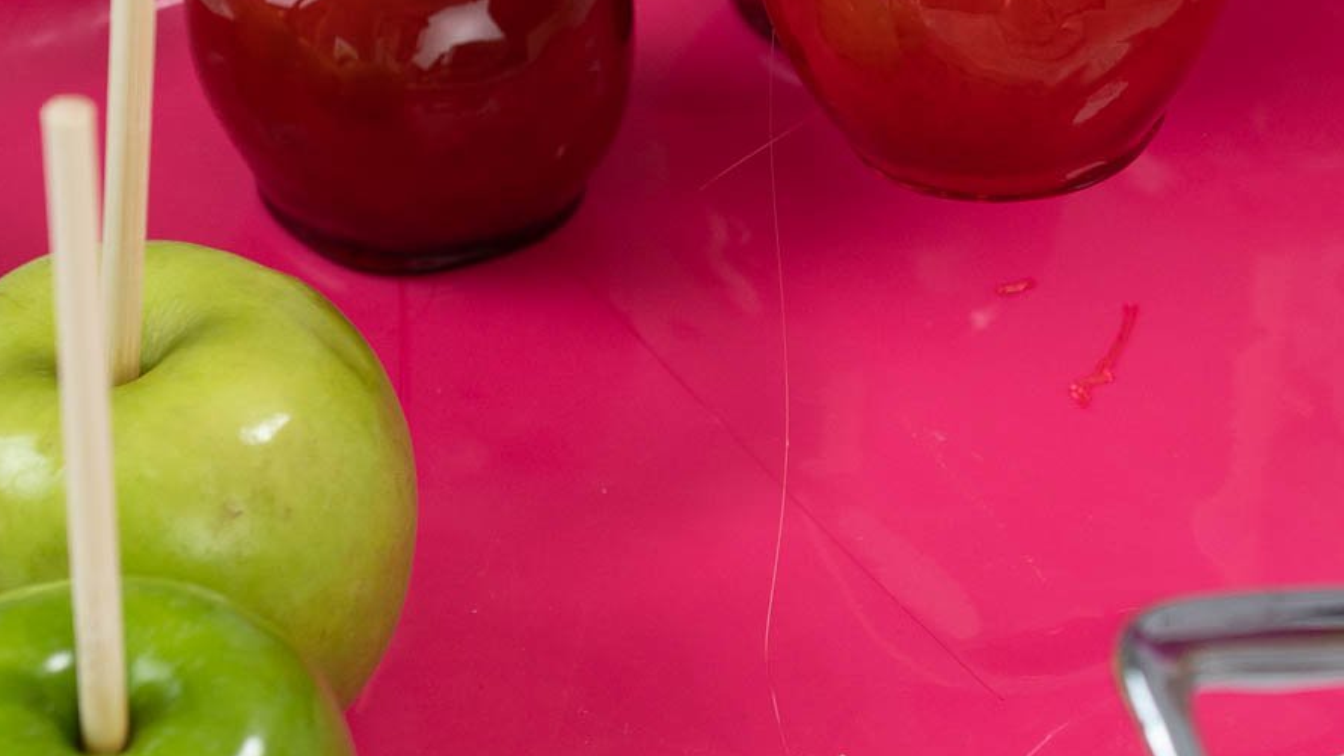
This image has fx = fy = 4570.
[request] What's the grasp width for the wooden skewer stick at (85, 423)? Tell me briefly.
[reply] Probably around 0.007 meters.
